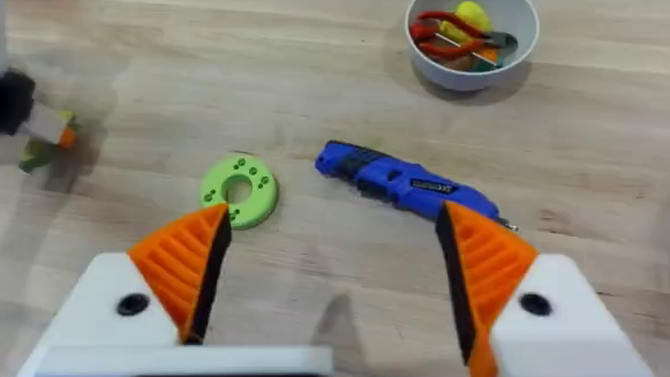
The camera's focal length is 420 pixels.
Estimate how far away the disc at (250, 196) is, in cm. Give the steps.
Physical size ≈ 9.4 cm
Opposite edges: (210, 168), (272, 212)
Apparent size = √((272 - 210)² + (212 - 168)²) = 76 px
Distance from the camera = focal length × physical size / apparent size = 420 × 9.4 / 76 = 51.9 cm
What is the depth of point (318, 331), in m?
0.444
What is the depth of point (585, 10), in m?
0.569
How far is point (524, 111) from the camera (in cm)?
52.0
